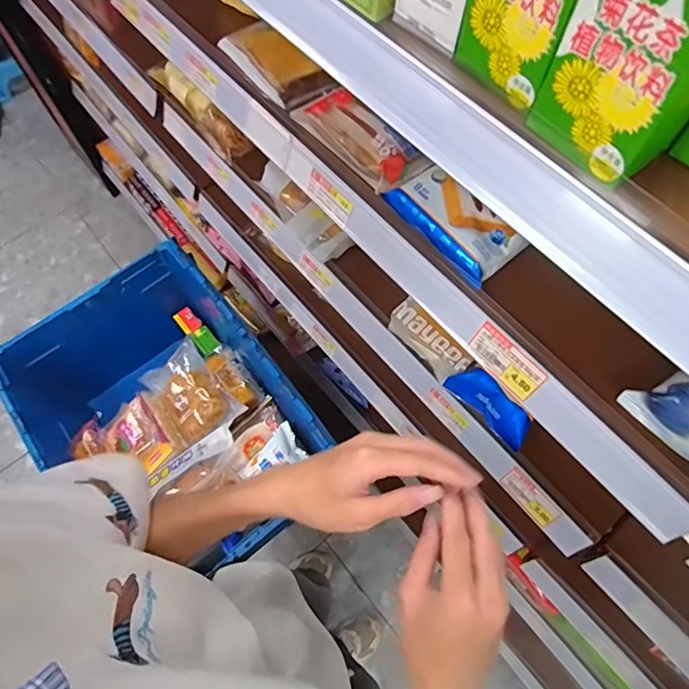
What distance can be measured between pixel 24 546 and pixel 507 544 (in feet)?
2.286

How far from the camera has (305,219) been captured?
0.677 metres

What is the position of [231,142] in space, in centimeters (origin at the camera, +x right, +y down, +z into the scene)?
(-16.8, -30.2, 74.2)

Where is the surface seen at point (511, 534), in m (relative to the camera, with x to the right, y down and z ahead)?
(0.261, 0.295, 0.775)

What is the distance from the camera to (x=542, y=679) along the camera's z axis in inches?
47.78

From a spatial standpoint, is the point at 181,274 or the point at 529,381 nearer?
the point at 529,381

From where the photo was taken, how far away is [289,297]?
0.953 meters

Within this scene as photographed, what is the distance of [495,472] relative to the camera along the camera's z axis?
1.954 feet

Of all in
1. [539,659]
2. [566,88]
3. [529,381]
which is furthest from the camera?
[539,659]

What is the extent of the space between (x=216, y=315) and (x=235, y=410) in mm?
289

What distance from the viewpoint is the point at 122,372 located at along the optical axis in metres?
1.155

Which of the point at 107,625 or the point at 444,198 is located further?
the point at 444,198

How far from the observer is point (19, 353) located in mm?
943

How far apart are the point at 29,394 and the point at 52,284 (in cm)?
95.7

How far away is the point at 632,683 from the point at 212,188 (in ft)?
3.717

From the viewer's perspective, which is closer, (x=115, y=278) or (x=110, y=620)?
(x=110, y=620)

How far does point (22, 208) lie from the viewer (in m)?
1.878

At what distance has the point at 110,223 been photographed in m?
1.880

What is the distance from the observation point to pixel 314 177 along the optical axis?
20.22 inches

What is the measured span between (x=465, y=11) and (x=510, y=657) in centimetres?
146.2

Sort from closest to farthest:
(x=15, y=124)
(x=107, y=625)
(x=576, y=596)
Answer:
1. (x=107, y=625)
2. (x=576, y=596)
3. (x=15, y=124)

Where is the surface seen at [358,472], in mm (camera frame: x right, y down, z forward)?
(10, 93, 362)
